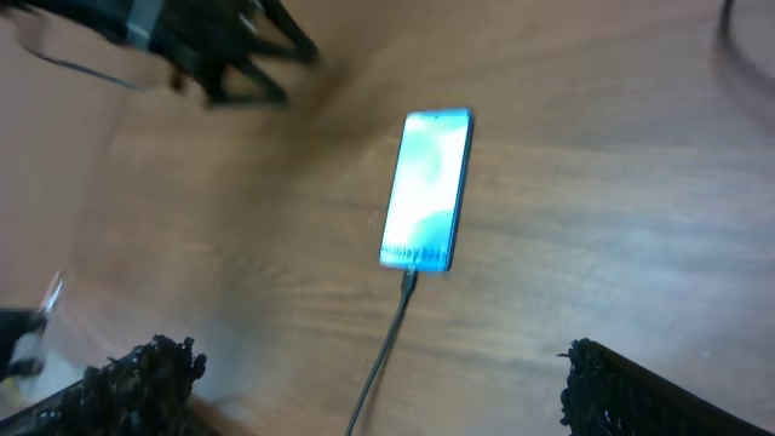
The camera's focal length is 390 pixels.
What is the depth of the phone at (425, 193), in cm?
39.5
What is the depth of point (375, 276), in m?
0.40
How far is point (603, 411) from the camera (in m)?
0.08
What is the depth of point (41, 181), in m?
0.75
